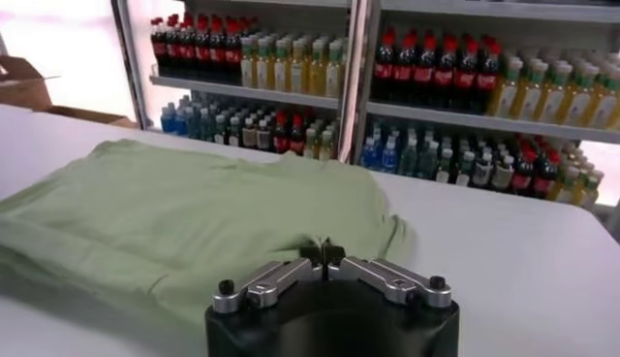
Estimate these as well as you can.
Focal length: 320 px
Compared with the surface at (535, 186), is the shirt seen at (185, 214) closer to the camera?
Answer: yes
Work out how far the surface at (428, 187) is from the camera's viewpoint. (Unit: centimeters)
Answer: It's roughly 55.6 cm from the lens.
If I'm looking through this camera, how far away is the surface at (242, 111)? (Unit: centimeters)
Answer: Roughly 153.8 cm.
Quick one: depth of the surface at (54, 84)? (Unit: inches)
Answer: It's about 98.0 in away.
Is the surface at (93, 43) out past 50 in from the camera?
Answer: yes
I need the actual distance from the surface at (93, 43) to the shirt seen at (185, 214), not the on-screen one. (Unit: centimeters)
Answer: Best guess: 243.6 cm.
